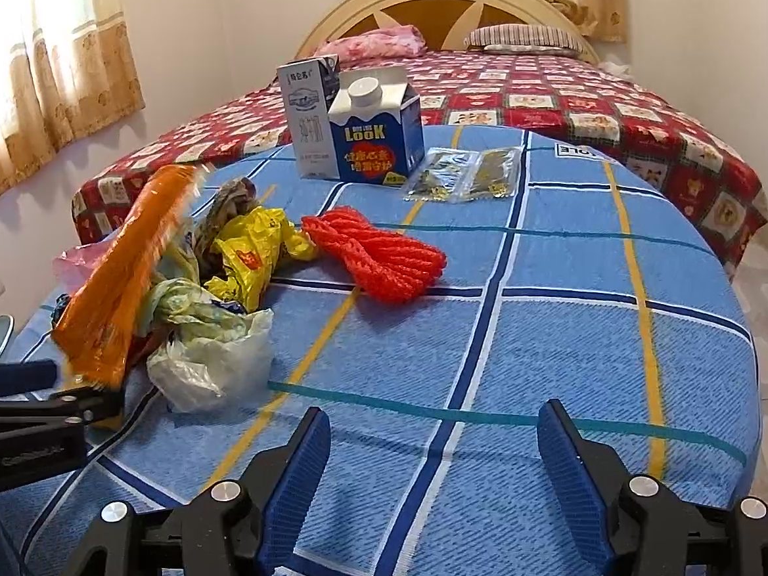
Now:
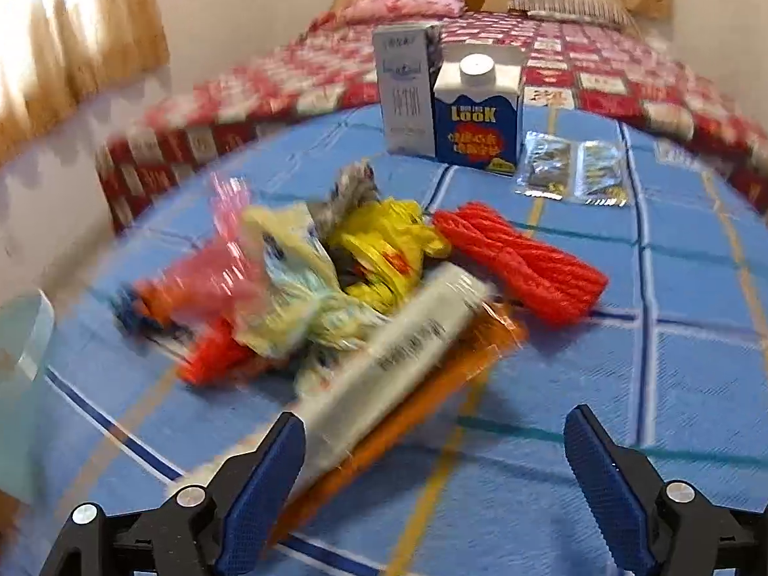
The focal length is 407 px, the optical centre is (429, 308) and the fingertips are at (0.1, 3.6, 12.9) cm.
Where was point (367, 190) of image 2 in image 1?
[241, 201]
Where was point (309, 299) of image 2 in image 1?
[160, 285]
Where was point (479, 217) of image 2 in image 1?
[338, 217]
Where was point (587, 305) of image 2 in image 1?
[422, 282]
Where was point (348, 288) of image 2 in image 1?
[206, 281]
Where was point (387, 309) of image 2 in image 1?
[231, 297]
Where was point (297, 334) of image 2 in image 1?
[150, 315]
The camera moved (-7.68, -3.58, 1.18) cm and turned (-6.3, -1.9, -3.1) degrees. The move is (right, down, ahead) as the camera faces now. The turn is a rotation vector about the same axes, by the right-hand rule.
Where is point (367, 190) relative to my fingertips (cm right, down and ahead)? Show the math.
In image 1: (241, 201)
Lens distortion: too large to triangulate
Depth by eye ≈ 22.8 cm
Right of the camera ≈ -3.6 cm
Down from the camera ≈ -6.9 cm
Offset = (right, down, depth) − fingertips = (-3.6, -6.9, 22.8) − (0.1, 3.6, 12.9) = (-3.7, -10.5, 9.9) cm
Between the fingers? no
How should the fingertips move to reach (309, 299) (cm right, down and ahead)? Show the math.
In image 1: (160, 285)
Lens distortion: too large to triangulate
Depth by eye ≈ 17.4 cm
Right of the camera ≈ -5.3 cm
Down from the camera ≈ -0.4 cm
Offset = (right, down, depth) − fingertips = (-5.3, -0.4, 17.4) − (0.1, 3.6, 12.9) = (-5.4, -4.0, 4.5) cm
Between the fingers? no
